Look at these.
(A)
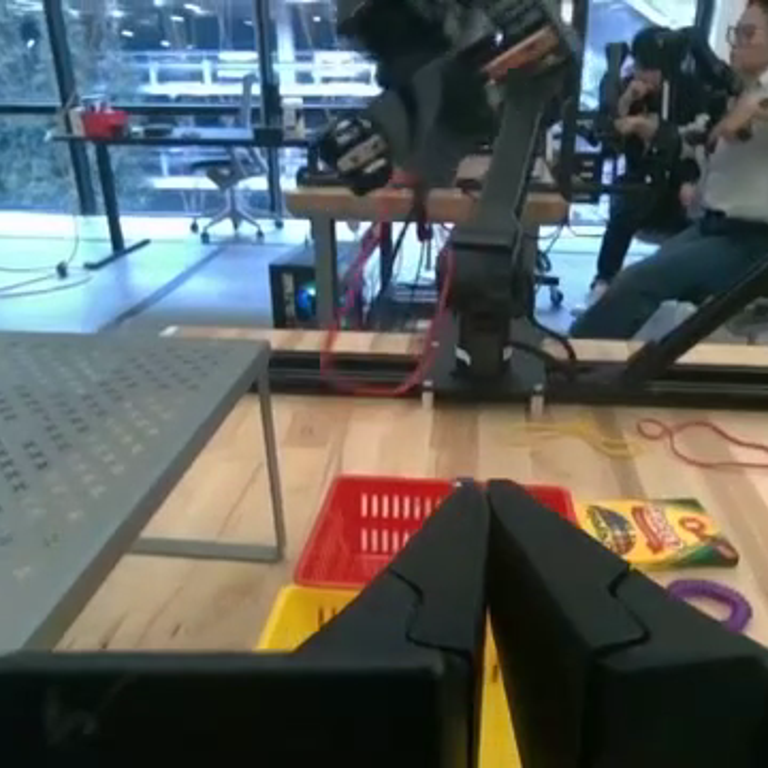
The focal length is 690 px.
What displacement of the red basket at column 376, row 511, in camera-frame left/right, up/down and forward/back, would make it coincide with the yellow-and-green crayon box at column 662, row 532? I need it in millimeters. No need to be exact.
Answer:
Right: 196 mm, then down: 18 mm, then forward: 18 mm.
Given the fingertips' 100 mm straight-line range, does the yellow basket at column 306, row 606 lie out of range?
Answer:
Yes.
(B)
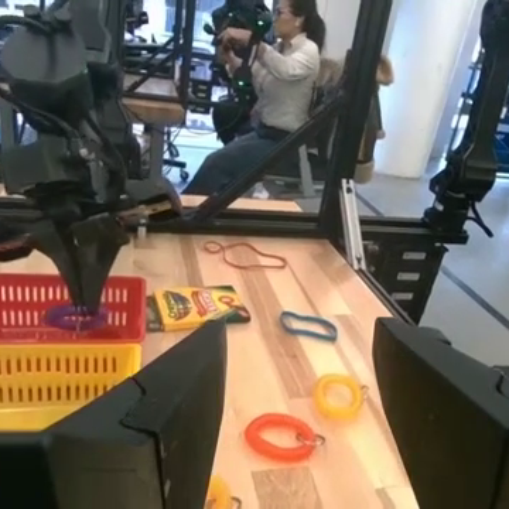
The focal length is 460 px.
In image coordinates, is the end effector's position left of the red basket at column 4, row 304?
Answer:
No.
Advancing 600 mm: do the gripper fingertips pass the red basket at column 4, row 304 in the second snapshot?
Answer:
Yes.
